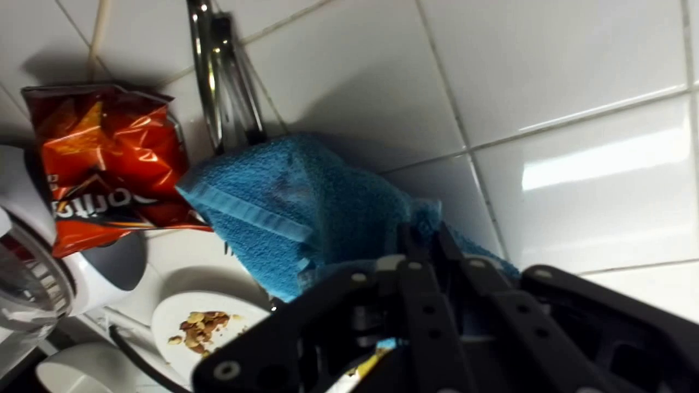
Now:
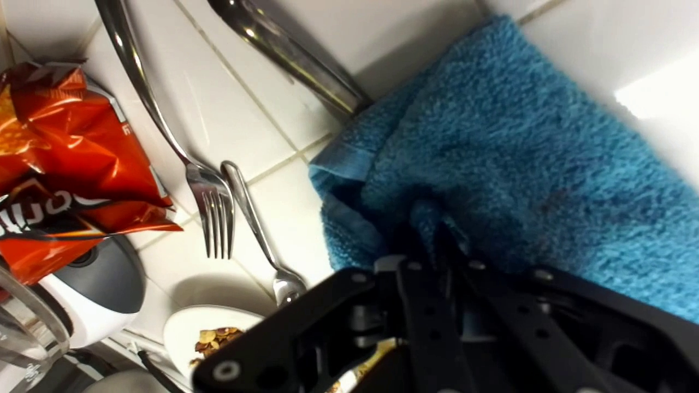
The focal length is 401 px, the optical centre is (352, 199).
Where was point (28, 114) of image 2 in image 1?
[116, 129]
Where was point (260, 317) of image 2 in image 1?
[251, 307]
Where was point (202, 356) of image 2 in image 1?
[184, 335]
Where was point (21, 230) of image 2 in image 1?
[87, 215]
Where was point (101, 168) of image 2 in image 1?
[155, 175]
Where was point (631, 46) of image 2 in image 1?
[537, 170]
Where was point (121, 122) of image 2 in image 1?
[179, 142]
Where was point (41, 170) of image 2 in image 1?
[105, 169]
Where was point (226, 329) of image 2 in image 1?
[215, 313]
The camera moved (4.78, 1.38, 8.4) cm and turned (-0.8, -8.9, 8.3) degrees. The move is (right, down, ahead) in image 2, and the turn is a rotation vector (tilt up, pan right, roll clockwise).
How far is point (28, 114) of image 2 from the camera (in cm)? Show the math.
In image 1: (116, 129)
Lens distortion: small
With the camera's turn undone = (116, 129) rotated by (0.8, 8.9, -8.3) degrees = (186, 157)
Disparity in x = 186 - 28 = 158 px
Pixels from centre = 186 - 352 = -166 px
Depth = (focal length × move right - pixels from centre × move ahead) / disparity = (401 × 4.78 - (-166) × 8.4) / 158 = (1916.78 - (-1394.4)) / 158 = 3311.18 / 158 = 21.0 cm
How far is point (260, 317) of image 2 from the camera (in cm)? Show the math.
In image 1: (251, 307)
Lens distortion: small
With the camera's turn undone = (251, 307) rotated by (0.8, 8.9, -8.3) degrees = (331, 307)
Disparity in x = 331 - 260 = 71 px
Pixels from centre = 331 - 352 = -21 px
Depth = (focal length × move right - pixels from centre × move ahead) / disparity = (401 × 4.78 - (-21) × 8.4) / 71 = (1916.78 - (-176.4)) / 71 = 2093.18 / 71 = 29.5 cm
